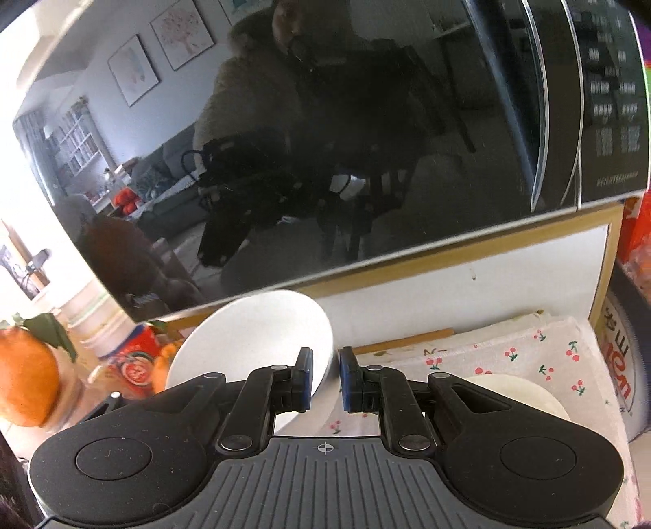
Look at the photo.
* **farther from viewpoint the spot at (x=425, y=355) vs the spot at (x=549, y=173):** the spot at (x=425, y=355)
* **nearest pick (the spot at (x=221, y=502), the spot at (x=288, y=160)):** the spot at (x=221, y=502)
* **the spot at (x=512, y=381) depth:** 0.164 meters
* **the spot at (x=288, y=160) / the spot at (x=512, y=381) distance:** 0.191 meters
* **the spot at (x=494, y=134) observed depth:** 0.126 meters
* **depth of the spot at (x=433, y=217):** 0.160 meters
* **est. distance the spot at (x=433, y=217) to the spot at (x=549, y=173):** 0.076 meters
